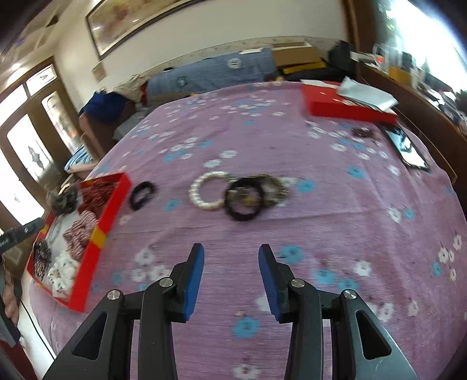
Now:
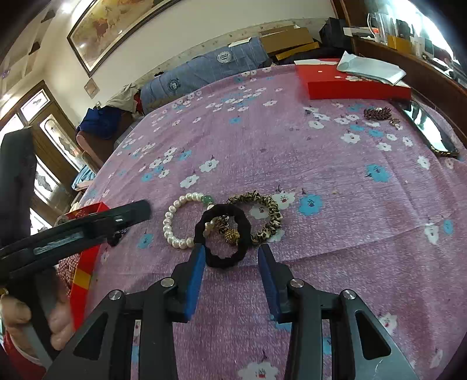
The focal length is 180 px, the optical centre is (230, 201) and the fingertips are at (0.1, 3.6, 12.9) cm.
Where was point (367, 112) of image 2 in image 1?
[355, 131]
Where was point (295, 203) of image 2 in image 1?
[295, 184]
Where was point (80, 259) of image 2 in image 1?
[101, 219]
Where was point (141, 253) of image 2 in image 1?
[167, 214]
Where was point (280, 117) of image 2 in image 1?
[286, 125]
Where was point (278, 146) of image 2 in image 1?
[284, 146]
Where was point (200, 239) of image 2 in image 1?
[224, 203]
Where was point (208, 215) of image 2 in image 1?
[231, 187]
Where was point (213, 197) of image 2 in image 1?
[235, 175]
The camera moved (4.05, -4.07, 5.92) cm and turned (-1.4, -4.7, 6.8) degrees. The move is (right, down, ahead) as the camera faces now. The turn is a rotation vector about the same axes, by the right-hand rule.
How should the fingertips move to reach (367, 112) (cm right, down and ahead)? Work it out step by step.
Match in image 1: (355, 131)
Lens distortion: too large to triangulate
Depth by eye ≈ 18.1 cm
Right of the camera ≈ 20.2 cm
Down from the camera ≈ -13.1 cm
From the fingertips = (right, down, depth) - fingertips = (20.2, -13.1, 18.1) - (0.1, 3.6, 12.9) = (20.1, -16.7, 5.2) cm
Between the fingers? no
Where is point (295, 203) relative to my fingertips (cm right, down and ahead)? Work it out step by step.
Match in image 1: (295, 184)
Lens distortion: small
With the camera's turn undone = (295, 184) rotated by (1.4, 4.7, -6.8) degrees = (310, 170)
Shift in y = 170 - 203 = -33 px
Pixels from centre = 170 - 201 = -31 px
Depth = (focal length * move down - pixels from centre * move ahead) / shift = (180 * (-4.07) - (-31) * 5.92) / (-33) = (-732.6 - (-183.52)) / (-33) = -549.08 / (-33) = 16.6 cm
Right of the camera ≈ 6.3 cm
Down from the camera ≈ 0.1 cm
From the fingertips = (right, down, depth) - fingertips = (6.3, 0.1, 16.6) - (0.1, 3.6, 12.9) = (6.2, -3.5, 3.7) cm
Between the fingers? no
